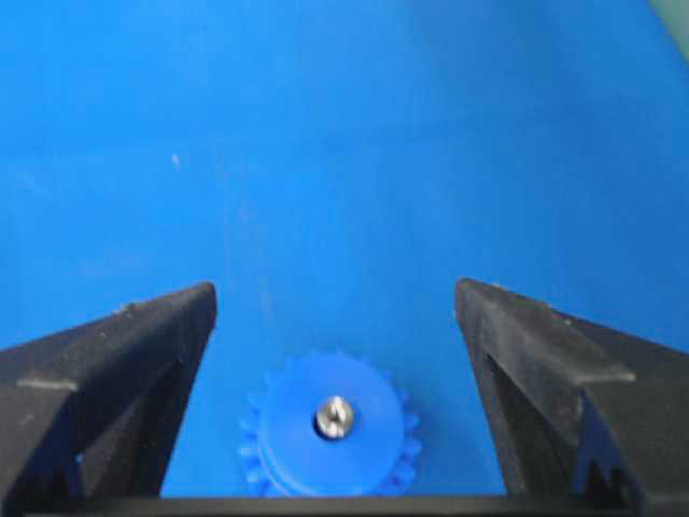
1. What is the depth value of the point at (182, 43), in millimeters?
385
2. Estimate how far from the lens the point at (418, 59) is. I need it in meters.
0.385
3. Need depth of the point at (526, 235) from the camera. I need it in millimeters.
326
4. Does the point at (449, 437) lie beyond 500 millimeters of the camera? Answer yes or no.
no
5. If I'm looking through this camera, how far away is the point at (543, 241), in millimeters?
324
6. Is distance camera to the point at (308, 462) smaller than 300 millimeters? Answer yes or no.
yes
